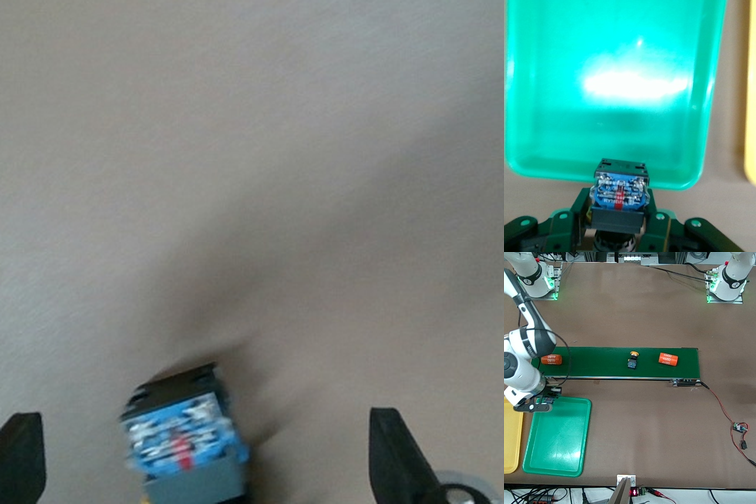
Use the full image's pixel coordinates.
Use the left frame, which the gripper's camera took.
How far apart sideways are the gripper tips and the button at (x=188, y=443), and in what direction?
9 mm left
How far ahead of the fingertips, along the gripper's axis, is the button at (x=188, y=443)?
about 20 mm
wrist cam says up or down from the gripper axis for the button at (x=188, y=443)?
down
